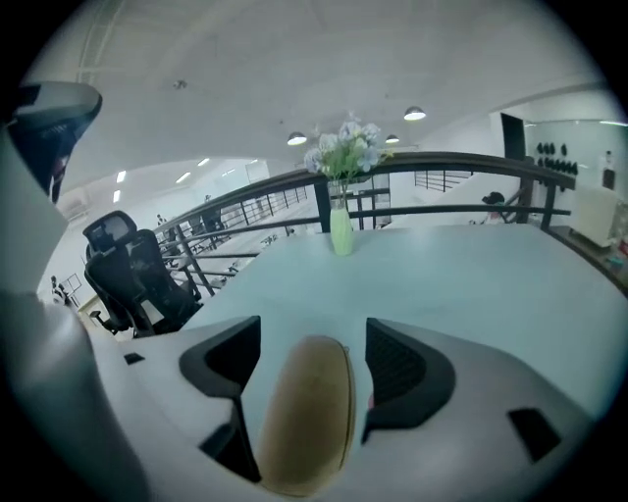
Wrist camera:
Point to a railing.

(443, 162)

What's the camera's distance to the spot at (366, 117) in metres? Roughly is fine.

3.61 metres

Tell me the distance from the viewpoint to the flower vase. [metres] Roughly is fine.

0.41 metres

